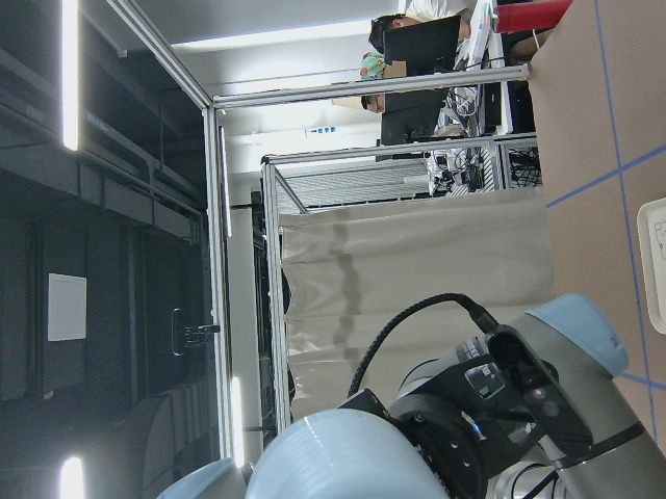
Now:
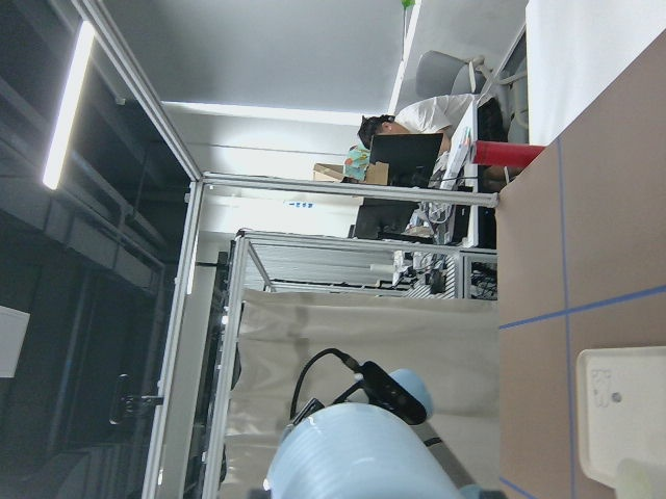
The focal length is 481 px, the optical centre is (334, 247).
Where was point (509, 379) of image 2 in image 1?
[563, 257]
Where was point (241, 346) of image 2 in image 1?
[287, 271]
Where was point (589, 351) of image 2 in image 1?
[649, 205]
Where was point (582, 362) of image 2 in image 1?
[642, 218]
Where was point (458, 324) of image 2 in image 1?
[502, 216]
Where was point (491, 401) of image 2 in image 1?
[546, 287]
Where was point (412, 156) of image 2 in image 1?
[430, 49]
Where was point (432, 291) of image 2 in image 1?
[470, 189]
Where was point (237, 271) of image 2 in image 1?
[269, 200]
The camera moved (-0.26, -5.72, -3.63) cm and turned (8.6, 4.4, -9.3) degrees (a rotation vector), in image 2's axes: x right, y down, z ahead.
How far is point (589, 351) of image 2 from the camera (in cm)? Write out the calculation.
Same point in image 1: (649, 205)
Lens distortion: small
Without the rotation = (649, 205) rotated by (-8.6, -4.4, 9.3) degrees = (597, 324)
Shift in y = 324 - 351 = -27 px
Pixels from centre = 324 - 247 = 77 px
Depth = (focal length * move down - pixels from centre * move ahead) / shift = (481 * (-5.72) - 77 * (-3.63)) / (-27) = (-2751.32 - (-279.51)) / (-27) = -2471.81 / (-27) = 91.5 cm
